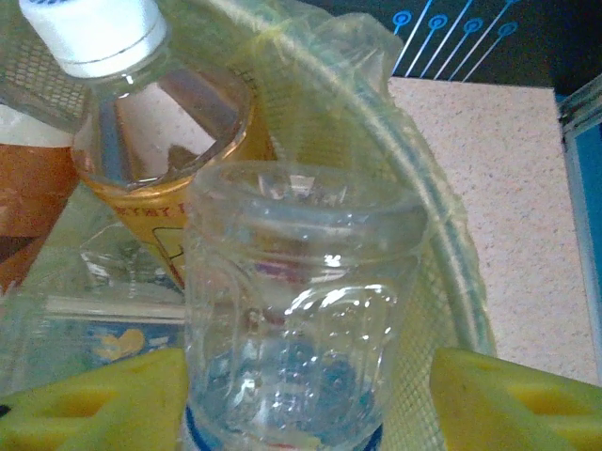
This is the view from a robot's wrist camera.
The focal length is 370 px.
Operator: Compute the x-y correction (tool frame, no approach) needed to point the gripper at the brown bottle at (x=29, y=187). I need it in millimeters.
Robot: left 95 mm; up 30 mm
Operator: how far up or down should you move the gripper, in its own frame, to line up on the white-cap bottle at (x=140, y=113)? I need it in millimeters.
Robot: up 56 mm
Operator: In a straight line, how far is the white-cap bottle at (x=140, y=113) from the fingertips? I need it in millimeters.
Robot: 82 mm
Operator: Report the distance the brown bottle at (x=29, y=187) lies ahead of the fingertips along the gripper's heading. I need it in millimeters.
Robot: 50 mm
